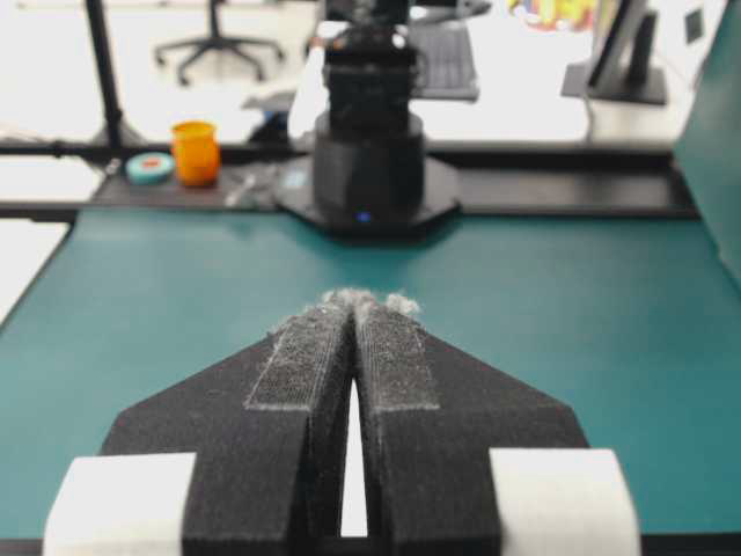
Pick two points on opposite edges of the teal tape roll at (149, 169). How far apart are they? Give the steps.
Physical span ~ 5.5 cm
Edges: (125, 169), (173, 169)
Apparent span = 173 - 125 = 48 px
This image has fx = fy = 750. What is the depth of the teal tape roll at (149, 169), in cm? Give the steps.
Depth = focal length * physical span / apparent span = 750 * 5.5 / 48 = 85.9 cm
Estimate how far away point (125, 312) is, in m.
0.660
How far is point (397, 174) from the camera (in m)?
0.780
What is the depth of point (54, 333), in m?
0.631
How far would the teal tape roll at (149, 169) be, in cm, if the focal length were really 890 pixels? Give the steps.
Depth = focal length * physical span / apparent span = 890 * 5.5 / 48 = 102.0 cm
